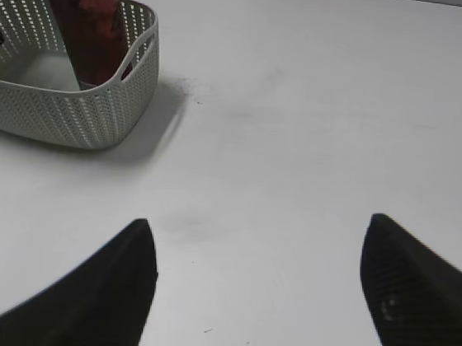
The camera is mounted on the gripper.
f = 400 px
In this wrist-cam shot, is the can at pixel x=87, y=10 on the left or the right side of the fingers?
left
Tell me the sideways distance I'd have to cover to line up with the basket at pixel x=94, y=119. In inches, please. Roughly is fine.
left 6 inches
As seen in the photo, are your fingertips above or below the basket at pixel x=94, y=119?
below
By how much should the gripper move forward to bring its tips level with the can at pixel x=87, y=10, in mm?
roughly 272 millimeters
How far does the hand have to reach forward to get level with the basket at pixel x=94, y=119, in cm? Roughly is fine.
roughly 24 centimeters
